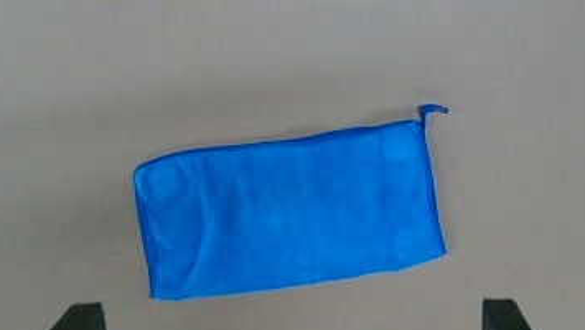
Would the blue towel go between two walls 60 millimetres apart?
Answer: no
Need to know how long the blue towel is before moving on. (Unit: mm) Digits only.
Answer: 288
